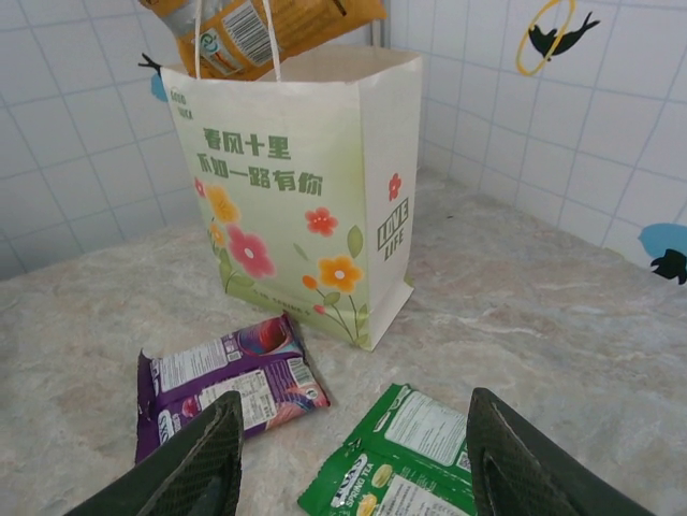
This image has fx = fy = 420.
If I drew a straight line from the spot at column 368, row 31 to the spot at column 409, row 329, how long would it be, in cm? Approx. 59.1 cm
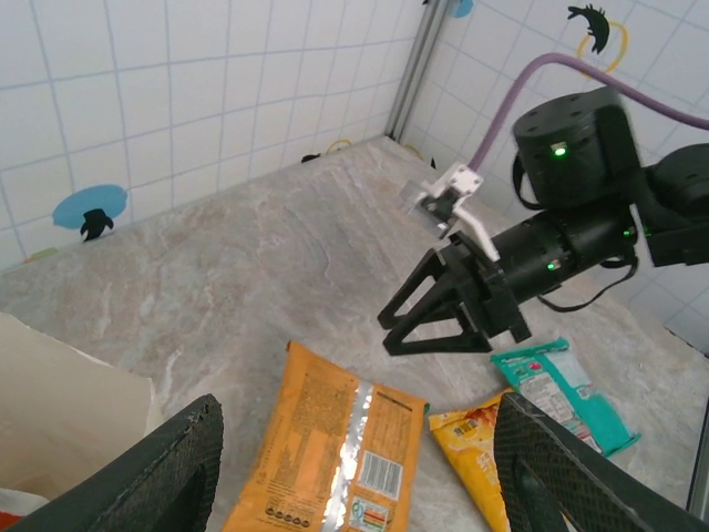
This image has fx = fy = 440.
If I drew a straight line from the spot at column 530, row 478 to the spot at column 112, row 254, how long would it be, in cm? Approx. 56.1 cm
